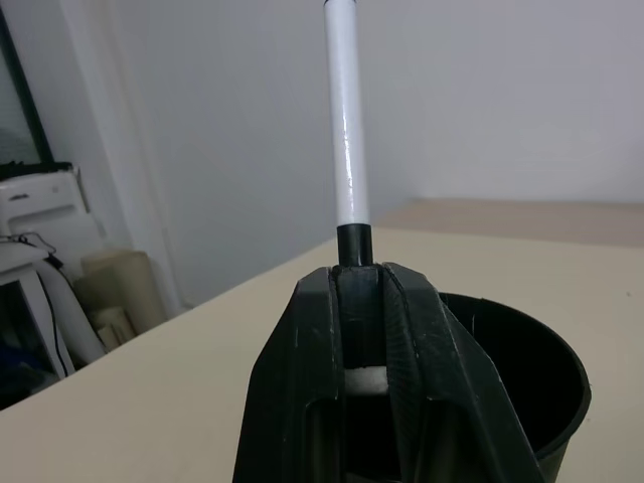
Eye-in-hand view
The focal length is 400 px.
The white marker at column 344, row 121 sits 98mm from the camera.
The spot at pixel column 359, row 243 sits 95mm from the camera.
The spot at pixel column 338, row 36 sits 99mm from the camera.
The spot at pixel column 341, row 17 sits 99mm from the camera.
